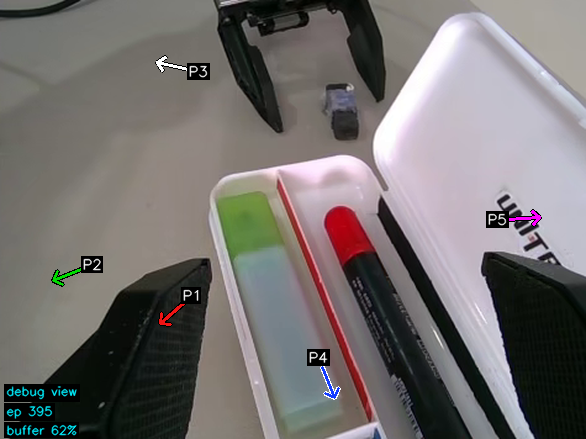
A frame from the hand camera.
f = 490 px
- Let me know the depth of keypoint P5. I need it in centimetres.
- About 17.7 centimetres.
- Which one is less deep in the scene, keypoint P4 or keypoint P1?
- Keypoint P1.
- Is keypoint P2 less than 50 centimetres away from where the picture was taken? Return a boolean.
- True
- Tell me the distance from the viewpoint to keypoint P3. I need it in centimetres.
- About 34.1 centimetres.
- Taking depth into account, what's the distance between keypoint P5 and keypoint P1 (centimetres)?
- About 15.3 centimetres.
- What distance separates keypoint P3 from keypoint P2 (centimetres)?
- About 17.8 centimetres.
